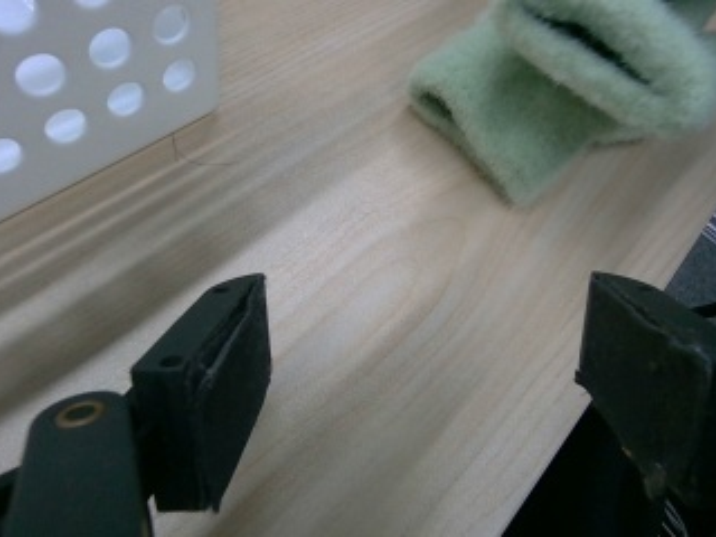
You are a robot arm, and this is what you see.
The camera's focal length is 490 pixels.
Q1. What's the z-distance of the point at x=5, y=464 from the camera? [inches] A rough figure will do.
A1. 4

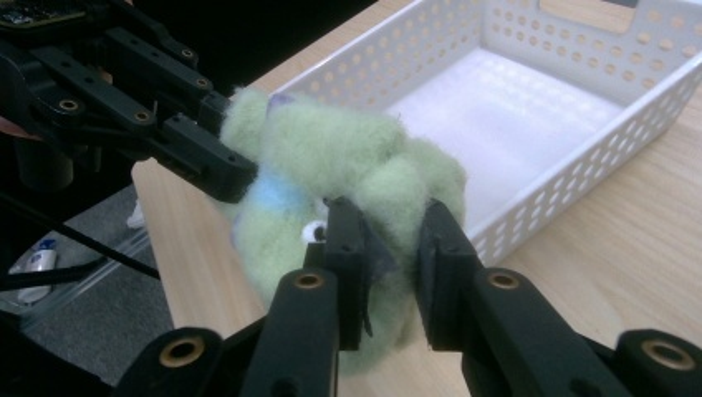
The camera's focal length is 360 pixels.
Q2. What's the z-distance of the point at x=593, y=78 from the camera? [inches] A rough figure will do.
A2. 12

